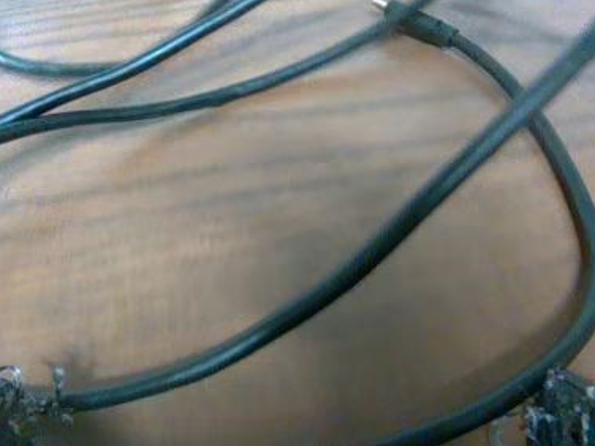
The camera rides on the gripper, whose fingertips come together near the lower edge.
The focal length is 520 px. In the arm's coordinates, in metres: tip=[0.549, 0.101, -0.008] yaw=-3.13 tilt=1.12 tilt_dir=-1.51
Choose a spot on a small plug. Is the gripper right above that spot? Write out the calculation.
Small plug: pixel (421, 26)
Going straight down, the gripper lands at: (272, 443)
Gap right in the picture ≈ 0.052 m
Gap up in the picture ≈ 0.141 m
Picture right, in the arm's axes = (cos(yaw), sin(yaw)) = (cos(-3.13), sin(-3.13)) = (-1.000, -0.012)
Picture up, in the arm's axes = (-sin(yaw), cos(yaw)) = (0.012, -1.000)
Move = gap right × picture right + gap up × picture up = 0.052 × (-1.000, -0.012) + 0.141 × (0.012, -1.000) = (-0.050, -0.142) m
Goal = tip + move = (0.549, 0.101) + (-0.050, -0.142) = (0.499, -0.041) m
Distance to move = √((-0.050)² + (-0.142)²) = 0.151 m
Lined up (within 0.02 m)? 0.151 ≥ 0.02, so no
